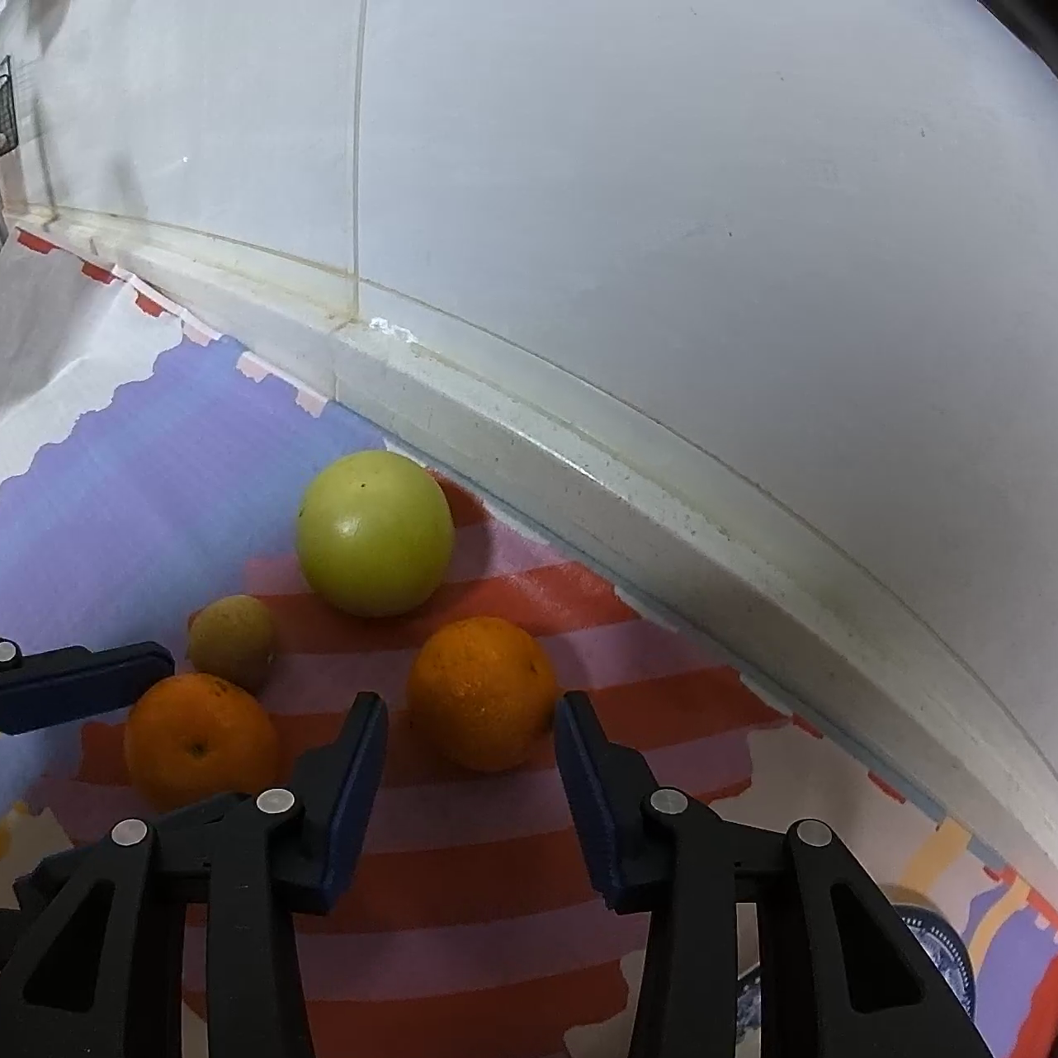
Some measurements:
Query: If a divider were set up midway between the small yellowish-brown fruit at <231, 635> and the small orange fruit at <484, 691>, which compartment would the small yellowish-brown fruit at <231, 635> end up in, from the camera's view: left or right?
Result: left
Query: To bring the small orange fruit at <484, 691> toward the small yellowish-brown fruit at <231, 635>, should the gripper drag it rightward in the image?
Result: no
